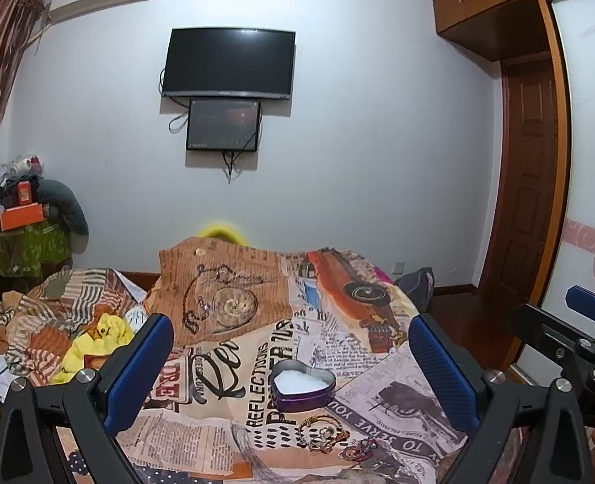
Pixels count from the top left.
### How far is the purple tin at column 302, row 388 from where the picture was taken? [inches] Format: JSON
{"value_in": 14.8}

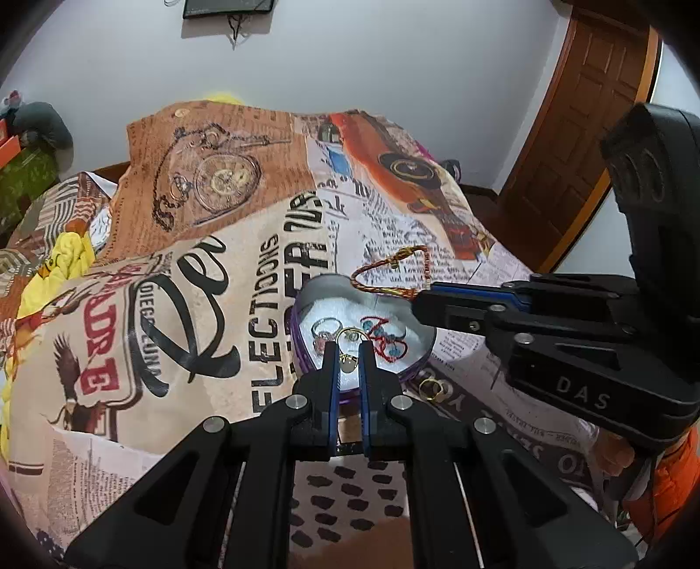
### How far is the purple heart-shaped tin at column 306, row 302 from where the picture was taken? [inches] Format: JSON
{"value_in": 7.5}

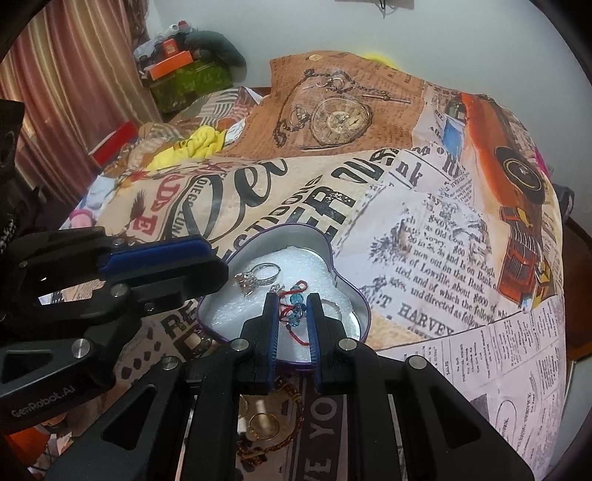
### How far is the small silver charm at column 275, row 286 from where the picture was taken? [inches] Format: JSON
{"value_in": 5.6}

